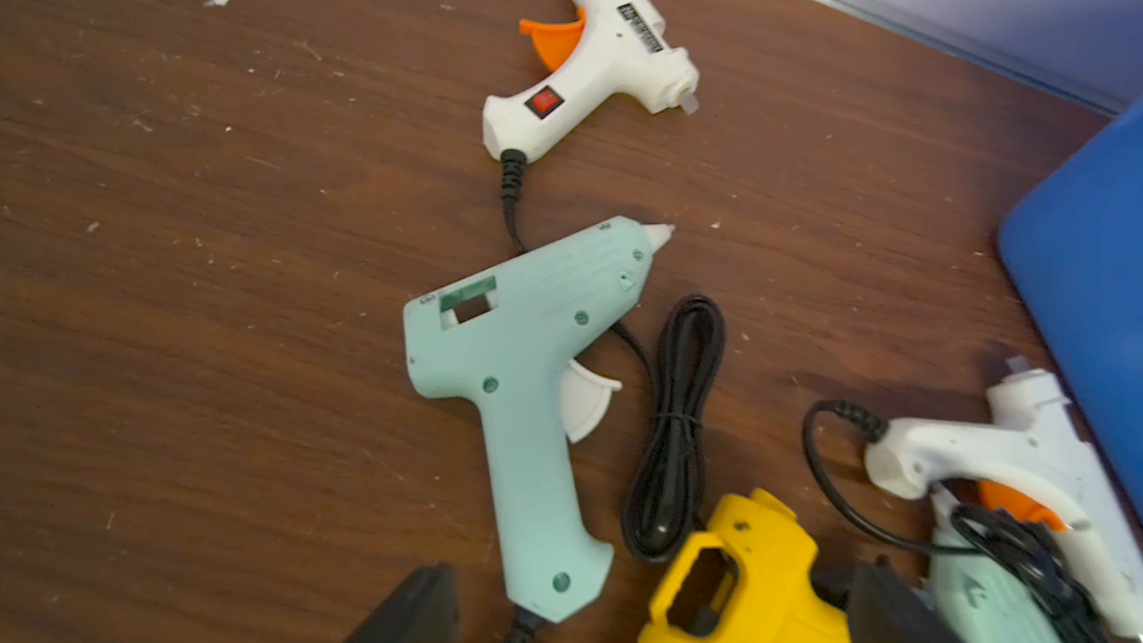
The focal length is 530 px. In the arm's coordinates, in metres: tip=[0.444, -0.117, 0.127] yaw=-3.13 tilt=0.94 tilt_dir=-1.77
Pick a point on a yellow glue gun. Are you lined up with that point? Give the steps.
Yellow glue gun: at (737, 616)
Spot straight below the gripper: (572, 562)
Offset right in the picture ≈ 0.052 m
Offset up in the picture ≈ -0.014 m
Picture right, in the arm's axes = (cos(yaw), sin(yaw)) = (cos(-3.13), sin(-3.13)) = (-1.000, -0.012)
Picture up, in the arm's axes = (-sin(yaw), cos(yaw)) = (0.012, -1.000)
Move = offset right * picture right + offset up * picture up = 0.052 * (-1.000, -0.012) + (-0.014) * (0.012, -1.000) = (-0.052, 0.013) m
Target = tip + move = (0.444, -0.117) + (-0.052, 0.013) = (0.392, -0.104) m
Distance to move = sqrt((-0.052)^2 + 0.013^2) = 0.054 m
Lined up (within 0.02 m)? 0.054 >= 0.02, so no
